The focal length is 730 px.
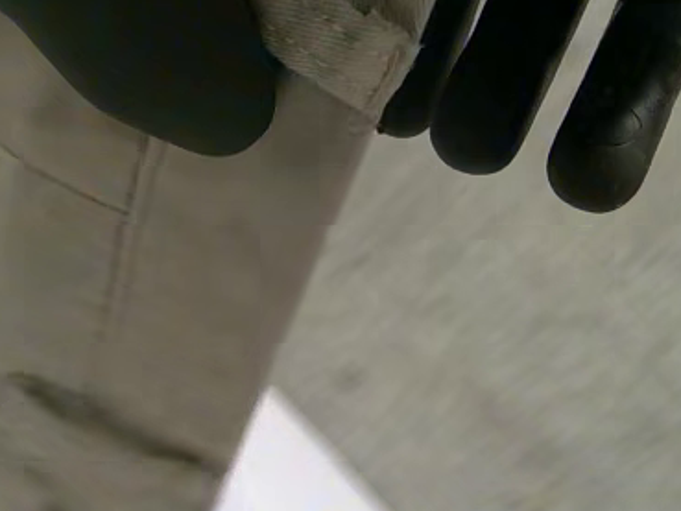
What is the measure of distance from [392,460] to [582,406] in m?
0.20

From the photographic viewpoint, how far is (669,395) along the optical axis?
675mm

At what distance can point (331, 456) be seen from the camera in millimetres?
779

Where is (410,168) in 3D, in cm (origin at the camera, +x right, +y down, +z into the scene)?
(7.2, -8.9, 73.7)

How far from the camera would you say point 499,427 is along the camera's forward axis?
2.391ft

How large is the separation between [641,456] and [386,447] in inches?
9.77

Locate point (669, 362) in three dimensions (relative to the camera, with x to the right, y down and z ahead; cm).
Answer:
(30.5, 9.9, 67.3)

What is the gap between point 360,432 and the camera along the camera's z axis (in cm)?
77.6

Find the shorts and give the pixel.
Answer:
[30, 308]

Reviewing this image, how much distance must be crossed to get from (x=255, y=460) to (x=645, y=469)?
0.36m

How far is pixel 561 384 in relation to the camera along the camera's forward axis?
706 millimetres

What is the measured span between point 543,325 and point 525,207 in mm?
116

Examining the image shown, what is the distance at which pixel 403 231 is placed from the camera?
2.446ft

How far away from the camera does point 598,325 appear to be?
69.0 cm

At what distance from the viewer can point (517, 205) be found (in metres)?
0.71
